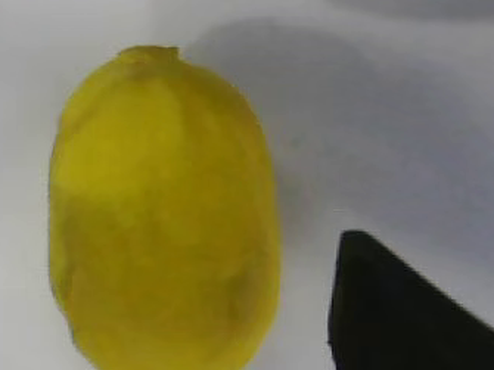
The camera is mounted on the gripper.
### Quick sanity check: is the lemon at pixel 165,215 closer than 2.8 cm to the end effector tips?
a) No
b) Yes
b

